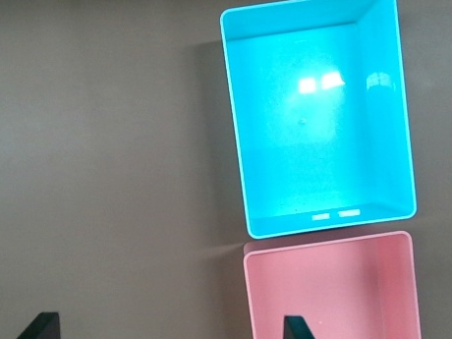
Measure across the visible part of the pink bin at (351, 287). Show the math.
Actual size ≈ 25.4 cm
Edges: (254, 336), (417, 314)
Size in pixels = sqrt((417 - 254)^2 + (336 - 314)^2) = 164 px
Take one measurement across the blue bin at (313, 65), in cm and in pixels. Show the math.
Actual size ≈ 25.4 cm
Edges: (233, 124), (405, 101)
Size in pixels = sqrt((405 - 233)^2 + (124 - 101)^2) = 174 px
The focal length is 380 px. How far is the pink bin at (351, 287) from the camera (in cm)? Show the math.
Distance = focal length * actual size / size in pixels = 380 * 25.4 / 164 = 58.9 cm
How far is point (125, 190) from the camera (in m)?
0.64
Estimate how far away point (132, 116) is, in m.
0.63
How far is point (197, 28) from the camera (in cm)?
62.0
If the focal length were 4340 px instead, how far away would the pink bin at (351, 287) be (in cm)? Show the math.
Distance = focal length * actual size / size in pixels = 4340 * 25.4 / 164 = 672.2 cm
